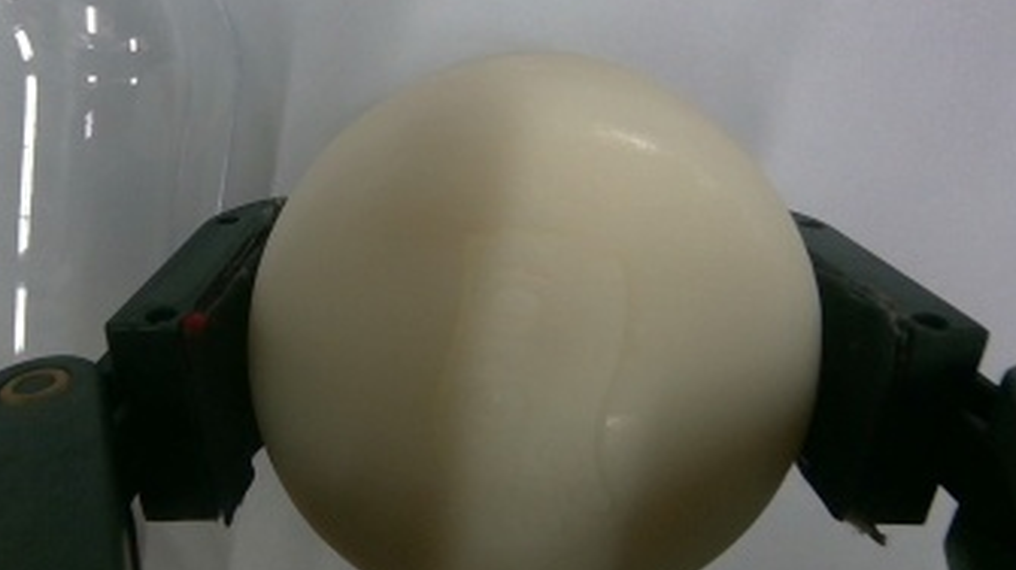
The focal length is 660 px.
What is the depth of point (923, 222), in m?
0.113
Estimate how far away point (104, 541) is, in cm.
4.9
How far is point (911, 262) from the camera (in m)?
0.115
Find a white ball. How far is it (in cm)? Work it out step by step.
Location: (535, 356)
Edge pixels: (253, 321), (817, 321)
Span in the image = 817 - 253 = 564 px
True span: about 6.4 cm
Depth = focal length * true span / span in the image = 660 * 6.4 / 564 = 7.5 cm
